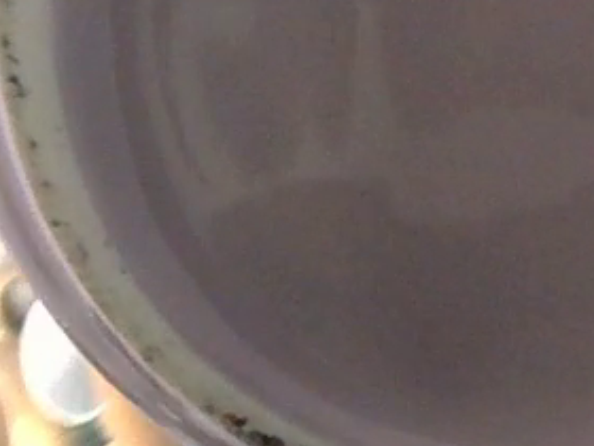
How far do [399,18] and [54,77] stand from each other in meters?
0.03

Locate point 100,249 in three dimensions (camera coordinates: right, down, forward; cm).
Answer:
(-1.7, 0.3, 9.0)

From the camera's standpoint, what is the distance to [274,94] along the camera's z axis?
3.61 inches

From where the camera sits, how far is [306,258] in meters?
0.09

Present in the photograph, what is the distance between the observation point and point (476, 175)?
0.09m

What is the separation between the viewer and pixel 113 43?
0.09 meters

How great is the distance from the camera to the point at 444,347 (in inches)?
3.58

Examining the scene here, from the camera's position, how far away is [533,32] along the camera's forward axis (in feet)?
0.28

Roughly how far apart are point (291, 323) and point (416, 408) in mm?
15

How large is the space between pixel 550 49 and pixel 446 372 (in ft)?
0.11

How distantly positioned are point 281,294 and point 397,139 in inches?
0.76

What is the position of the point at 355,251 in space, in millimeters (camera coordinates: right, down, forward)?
(6, 3, 93)

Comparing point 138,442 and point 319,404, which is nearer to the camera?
point 319,404

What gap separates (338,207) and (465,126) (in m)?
0.01

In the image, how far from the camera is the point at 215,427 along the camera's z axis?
8.8 centimetres

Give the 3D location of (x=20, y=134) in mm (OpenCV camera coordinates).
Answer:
(-24, -8, 88)

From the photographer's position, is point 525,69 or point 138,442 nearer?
point 525,69

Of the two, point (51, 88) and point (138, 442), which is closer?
point (51, 88)

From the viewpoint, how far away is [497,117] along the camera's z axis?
0.09 m

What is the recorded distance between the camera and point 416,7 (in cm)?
8.8
